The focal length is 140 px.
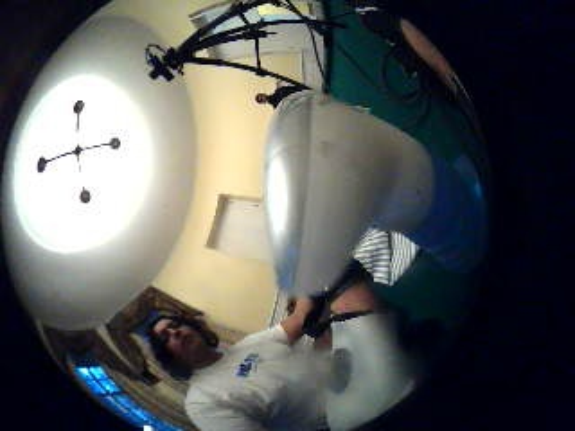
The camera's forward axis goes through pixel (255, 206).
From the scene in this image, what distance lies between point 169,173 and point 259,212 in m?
2.766

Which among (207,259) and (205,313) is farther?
(207,259)

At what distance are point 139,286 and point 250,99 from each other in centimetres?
569.8

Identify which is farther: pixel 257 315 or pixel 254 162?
pixel 254 162

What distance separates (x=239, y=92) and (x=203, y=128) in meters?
1.530

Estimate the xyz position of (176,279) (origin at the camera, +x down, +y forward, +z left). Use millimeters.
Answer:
(1764, 2816, 1872)

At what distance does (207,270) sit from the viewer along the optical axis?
2999mm

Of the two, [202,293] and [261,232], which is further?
[261,232]

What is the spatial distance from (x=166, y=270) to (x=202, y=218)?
70.00 inches

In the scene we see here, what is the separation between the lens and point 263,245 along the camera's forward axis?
340.9 centimetres

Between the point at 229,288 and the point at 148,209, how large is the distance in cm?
265.7

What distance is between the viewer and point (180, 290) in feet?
8.593

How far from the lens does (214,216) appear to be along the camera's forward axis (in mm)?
3911

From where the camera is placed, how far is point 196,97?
3472mm

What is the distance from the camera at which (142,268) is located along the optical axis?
2.548 m

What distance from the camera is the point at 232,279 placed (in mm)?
2812

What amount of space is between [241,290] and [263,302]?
518mm

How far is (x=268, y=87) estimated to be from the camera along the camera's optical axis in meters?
3.225

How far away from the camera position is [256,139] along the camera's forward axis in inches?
145.92

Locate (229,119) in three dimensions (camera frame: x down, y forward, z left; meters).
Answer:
(-2.546, 3.628, 0.759)

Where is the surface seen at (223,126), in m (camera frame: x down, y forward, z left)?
(-2.348, 3.699, 0.921)
